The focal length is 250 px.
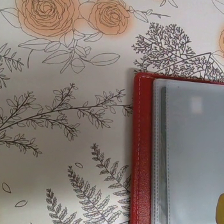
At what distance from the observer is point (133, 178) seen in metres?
0.16

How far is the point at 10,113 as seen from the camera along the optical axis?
0.477 ft

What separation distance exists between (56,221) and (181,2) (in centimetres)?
17.4

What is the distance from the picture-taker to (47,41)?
15.7 centimetres

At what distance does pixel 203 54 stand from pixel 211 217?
0.372 ft

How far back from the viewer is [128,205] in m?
0.16

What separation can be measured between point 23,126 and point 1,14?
2.78 inches

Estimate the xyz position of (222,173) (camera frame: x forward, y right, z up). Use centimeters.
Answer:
(16.7, 7.4, -4.1)

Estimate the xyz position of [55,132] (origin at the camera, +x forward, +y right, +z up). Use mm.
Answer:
(151, -34, -12)

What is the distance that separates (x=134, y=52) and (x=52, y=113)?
0.225 ft

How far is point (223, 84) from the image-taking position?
0.19m

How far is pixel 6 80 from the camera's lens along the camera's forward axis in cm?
14.7

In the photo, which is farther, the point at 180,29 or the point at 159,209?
the point at 180,29

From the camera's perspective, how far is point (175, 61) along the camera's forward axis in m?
0.18

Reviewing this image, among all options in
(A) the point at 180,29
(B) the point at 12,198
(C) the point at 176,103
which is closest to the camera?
(B) the point at 12,198

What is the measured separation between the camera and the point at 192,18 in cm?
18.7

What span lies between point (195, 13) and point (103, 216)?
15.8 centimetres

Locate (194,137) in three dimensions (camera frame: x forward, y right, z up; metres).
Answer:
(0.163, 0.054, -0.017)

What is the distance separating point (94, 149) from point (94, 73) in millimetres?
49

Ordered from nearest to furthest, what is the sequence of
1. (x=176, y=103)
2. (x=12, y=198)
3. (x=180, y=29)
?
(x=12, y=198)
(x=176, y=103)
(x=180, y=29)

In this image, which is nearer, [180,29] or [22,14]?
[22,14]

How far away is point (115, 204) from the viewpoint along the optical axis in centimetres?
15.5
